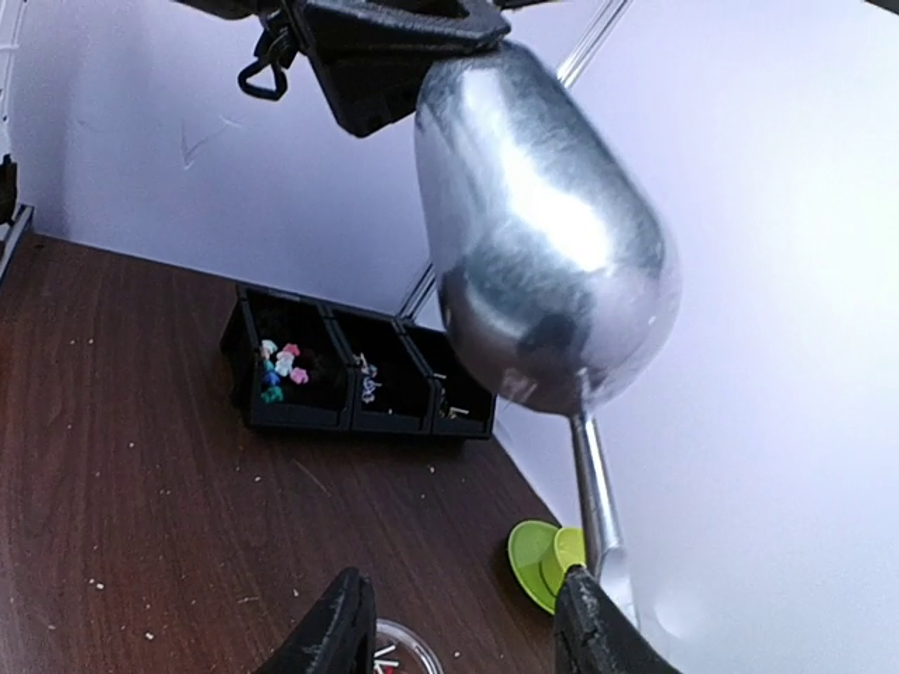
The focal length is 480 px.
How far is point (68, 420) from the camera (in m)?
0.320
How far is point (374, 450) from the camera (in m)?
0.558
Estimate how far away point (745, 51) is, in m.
0.560
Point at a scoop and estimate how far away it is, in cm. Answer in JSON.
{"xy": [554, 259], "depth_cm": 9.1}
